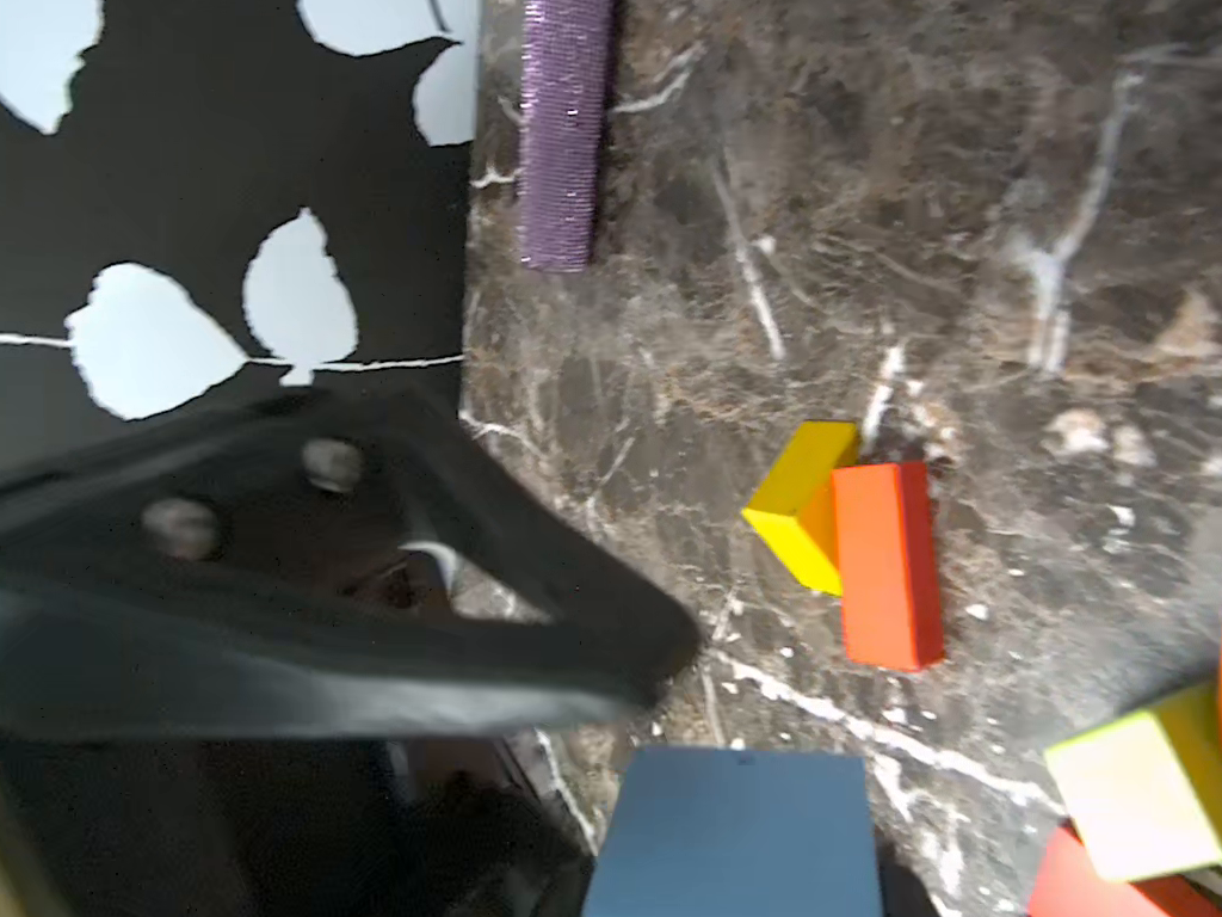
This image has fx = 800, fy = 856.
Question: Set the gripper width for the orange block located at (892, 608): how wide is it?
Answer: Best guess: 3.0 cm.

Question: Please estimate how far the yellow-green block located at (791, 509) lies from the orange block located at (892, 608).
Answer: About 4.4 cm.

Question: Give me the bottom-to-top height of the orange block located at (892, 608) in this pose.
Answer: Its top is 1.5 cm up.

